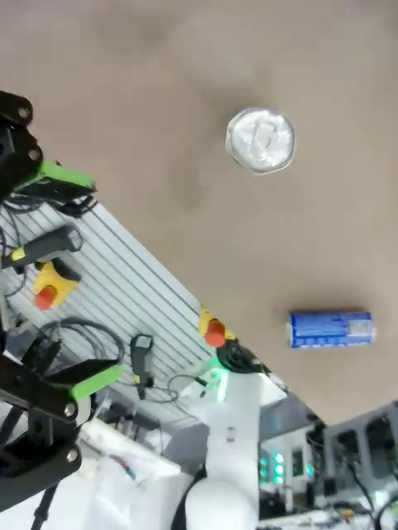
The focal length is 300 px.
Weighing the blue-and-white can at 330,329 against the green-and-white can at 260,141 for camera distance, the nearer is the green-and-white can.
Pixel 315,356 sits 49.6cm from the camera.
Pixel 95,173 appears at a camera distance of 37.5cm.
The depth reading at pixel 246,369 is 66.7cm.
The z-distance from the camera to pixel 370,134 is 29.6cm.
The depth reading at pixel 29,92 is 32.0cm.
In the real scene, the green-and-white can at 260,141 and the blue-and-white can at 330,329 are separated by 31.5cm, point to point.
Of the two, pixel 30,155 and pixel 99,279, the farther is pixel 99,279.
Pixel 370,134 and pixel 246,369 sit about 55.4cm from each other.
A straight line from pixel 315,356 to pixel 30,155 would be 53.0cm long.
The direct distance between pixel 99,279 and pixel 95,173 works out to 30.6cm.
